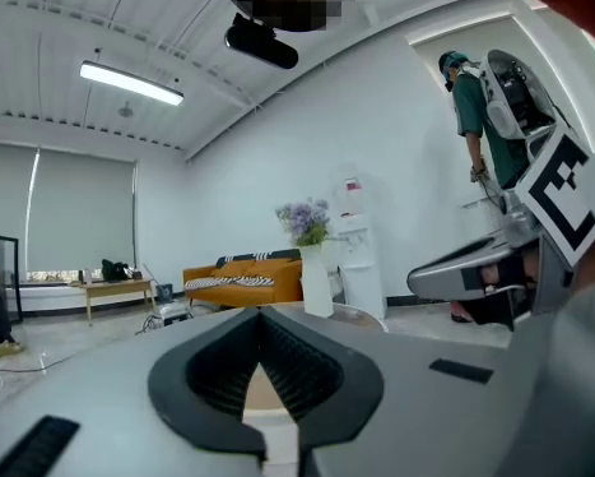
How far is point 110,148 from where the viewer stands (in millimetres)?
2033

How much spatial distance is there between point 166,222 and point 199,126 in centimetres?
181.4

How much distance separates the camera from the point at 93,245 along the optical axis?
6.418 feet

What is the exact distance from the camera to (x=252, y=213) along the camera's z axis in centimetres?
247.5

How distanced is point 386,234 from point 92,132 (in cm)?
439.6

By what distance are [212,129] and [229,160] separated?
772 mm

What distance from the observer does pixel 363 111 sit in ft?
5.524

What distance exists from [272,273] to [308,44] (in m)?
2.564

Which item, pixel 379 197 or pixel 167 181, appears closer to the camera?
pixel 379 197

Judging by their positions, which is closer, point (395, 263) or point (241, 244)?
point (395, 263)

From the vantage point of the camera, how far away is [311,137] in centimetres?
198.7

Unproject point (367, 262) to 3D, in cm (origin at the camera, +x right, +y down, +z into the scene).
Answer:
(54.4, 18.7, 151.5)

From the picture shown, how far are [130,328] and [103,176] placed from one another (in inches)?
99.46

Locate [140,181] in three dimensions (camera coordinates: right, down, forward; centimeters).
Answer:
(-267.8, -93.1, 252.9)

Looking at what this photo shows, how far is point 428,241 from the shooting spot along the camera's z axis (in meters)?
1.537

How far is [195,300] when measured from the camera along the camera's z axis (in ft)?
7.845

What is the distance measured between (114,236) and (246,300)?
2.543 meters

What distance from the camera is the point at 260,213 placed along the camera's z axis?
2.405 meters

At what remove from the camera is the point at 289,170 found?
7.086 feet

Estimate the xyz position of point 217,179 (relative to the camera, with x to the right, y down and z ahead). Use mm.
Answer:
(-1285, -955, 2824)

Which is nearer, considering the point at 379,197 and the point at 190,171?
the point at 379,197
